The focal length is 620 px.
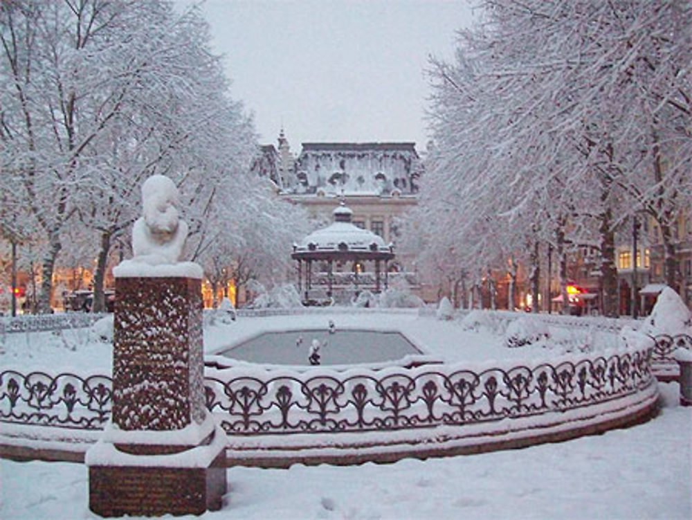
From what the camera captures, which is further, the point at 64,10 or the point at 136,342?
the point at 64,10

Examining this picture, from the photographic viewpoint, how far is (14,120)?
23.8 meters

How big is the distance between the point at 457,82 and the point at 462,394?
52.6ft

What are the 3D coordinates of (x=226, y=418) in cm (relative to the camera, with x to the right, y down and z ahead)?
(-147, 195, 758)

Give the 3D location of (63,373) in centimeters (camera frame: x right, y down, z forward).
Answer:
(-368, 148, 803)

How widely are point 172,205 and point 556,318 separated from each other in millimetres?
21042

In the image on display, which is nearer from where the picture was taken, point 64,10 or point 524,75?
point 524,75

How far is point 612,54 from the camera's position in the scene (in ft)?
33.8

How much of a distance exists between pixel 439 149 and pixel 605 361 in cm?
1989

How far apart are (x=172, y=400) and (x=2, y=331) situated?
51.8 ft

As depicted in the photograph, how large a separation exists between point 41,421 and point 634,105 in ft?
37.7

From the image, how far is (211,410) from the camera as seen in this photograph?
7.80 metres

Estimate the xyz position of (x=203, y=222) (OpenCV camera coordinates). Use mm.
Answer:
(-6872, -1797, 29641)

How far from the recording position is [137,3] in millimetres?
24250

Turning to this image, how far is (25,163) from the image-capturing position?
21.8m

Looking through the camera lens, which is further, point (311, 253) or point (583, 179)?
point (311, 253)

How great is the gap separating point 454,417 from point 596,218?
57.7 ft

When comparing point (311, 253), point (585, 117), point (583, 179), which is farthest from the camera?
point (311, 253)

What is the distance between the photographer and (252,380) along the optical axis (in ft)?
24.8

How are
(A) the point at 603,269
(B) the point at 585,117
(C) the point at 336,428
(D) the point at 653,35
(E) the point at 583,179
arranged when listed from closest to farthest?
1. (C) the point at 336,428
2. (D) the point at 653,35
3. (B) the point at 585,117
4. (E) the point at 583,179
5. (A) the point at 603,269

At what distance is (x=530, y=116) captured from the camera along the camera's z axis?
1265cm

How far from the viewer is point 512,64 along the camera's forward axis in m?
14.6

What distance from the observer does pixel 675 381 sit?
12758 mm
